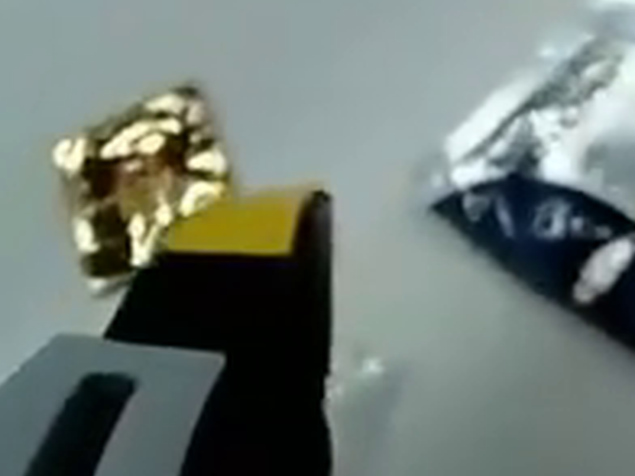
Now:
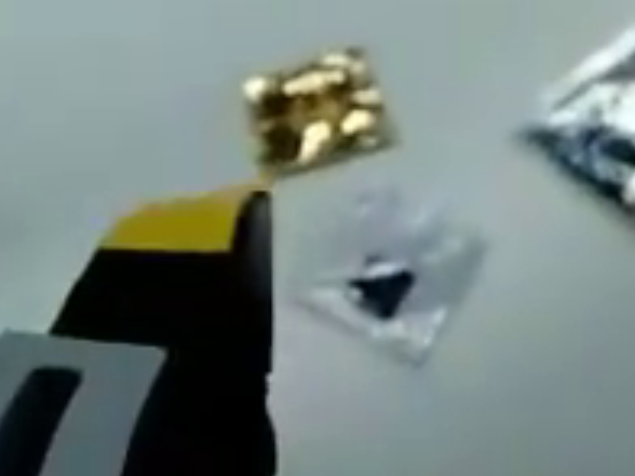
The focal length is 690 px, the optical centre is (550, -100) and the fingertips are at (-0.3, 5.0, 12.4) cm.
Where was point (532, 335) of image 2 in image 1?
out of view
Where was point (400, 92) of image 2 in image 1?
[252, 148]
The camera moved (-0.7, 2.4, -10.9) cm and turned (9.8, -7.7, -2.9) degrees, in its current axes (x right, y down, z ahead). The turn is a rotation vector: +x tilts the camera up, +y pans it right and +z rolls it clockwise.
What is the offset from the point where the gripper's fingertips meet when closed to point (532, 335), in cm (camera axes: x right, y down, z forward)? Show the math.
In image 1: out of view, so can't triangulate
Depth by eye ~ 21.2 cm
Right of the camera ~ -0.6 cm
Down from the camera ~ 15.6 cm
Offset = (right, down, depth) - fingertips = (-0.6, 15.6, 21.2) - (-0.3, 5.0, 12.4) = (-0.3, 10.6, 8.8) cm
Between the fingers? no
